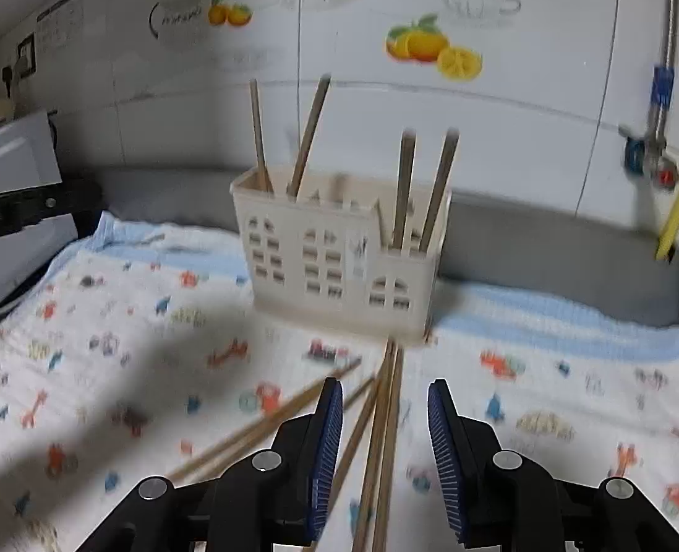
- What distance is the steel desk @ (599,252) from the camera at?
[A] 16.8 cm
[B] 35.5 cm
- B
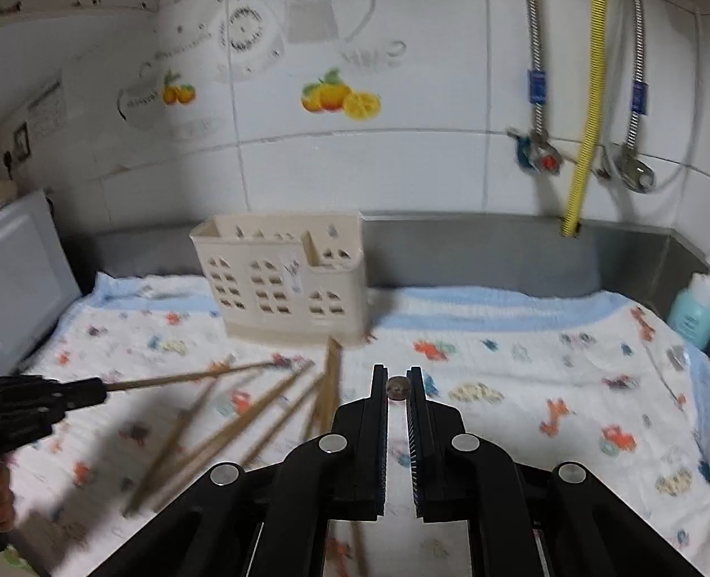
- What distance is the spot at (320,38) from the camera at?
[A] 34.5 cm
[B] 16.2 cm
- A
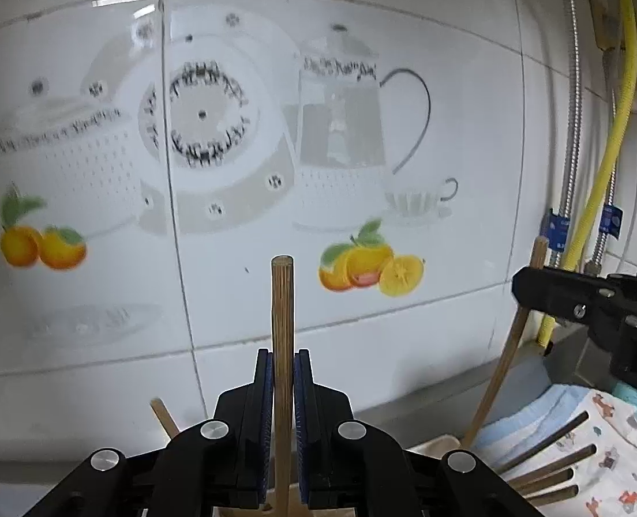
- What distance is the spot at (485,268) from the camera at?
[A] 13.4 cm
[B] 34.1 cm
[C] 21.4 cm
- B
